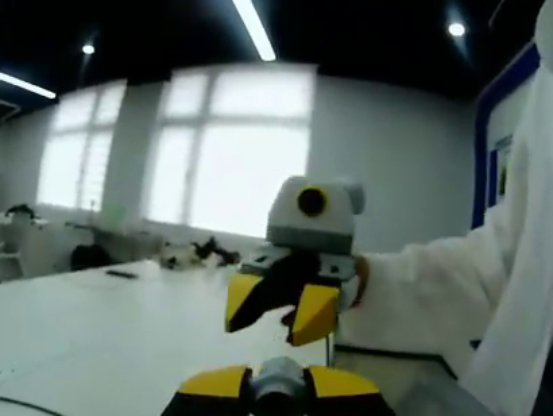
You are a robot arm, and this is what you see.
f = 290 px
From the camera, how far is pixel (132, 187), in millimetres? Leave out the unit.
2878

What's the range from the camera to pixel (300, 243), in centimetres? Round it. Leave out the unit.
24

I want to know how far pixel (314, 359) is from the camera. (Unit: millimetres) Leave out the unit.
701

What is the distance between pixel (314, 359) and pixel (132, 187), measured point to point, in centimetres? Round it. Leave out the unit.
283

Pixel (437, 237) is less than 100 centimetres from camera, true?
no

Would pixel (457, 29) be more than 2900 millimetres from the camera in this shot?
no

